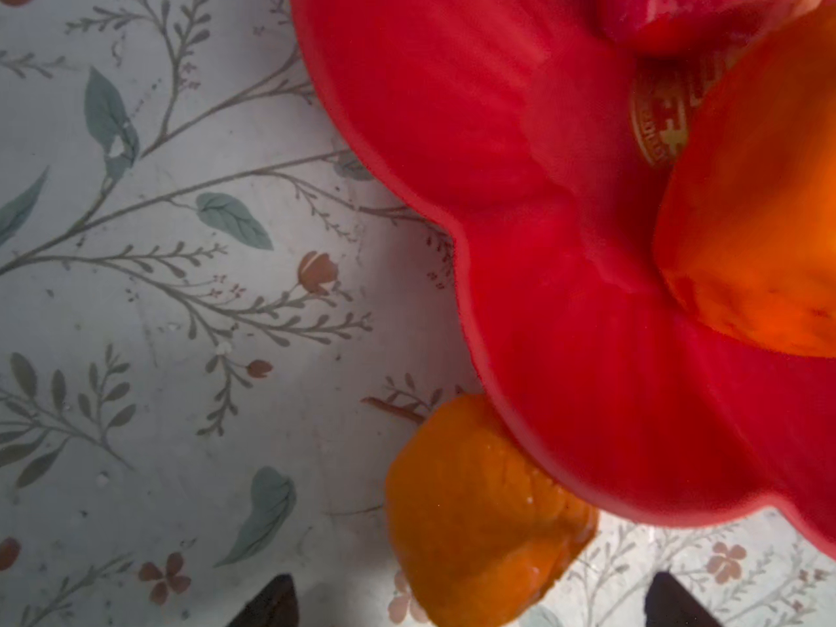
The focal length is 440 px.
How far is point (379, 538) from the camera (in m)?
0.13
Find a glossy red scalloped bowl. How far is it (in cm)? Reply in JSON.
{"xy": [521, 377], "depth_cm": 9.2}
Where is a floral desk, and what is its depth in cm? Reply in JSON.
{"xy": [113, 396], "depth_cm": 12.0}
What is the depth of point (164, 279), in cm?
12.3
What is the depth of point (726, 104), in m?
0.11
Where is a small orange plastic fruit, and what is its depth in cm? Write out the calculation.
Location: (480, 519)
Endpoints: (401, 451), (544, 596)
Size in pixels = √((544 - 401)² + (596 - 451)²) = 204 px
Physical size ≈ 4.4 cm
Distance = focal length · physical size / size in pixels = 440 · 4.4 / 204 = 9.5 cm
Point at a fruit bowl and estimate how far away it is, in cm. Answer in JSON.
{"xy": [440, 89], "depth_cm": 11.3}
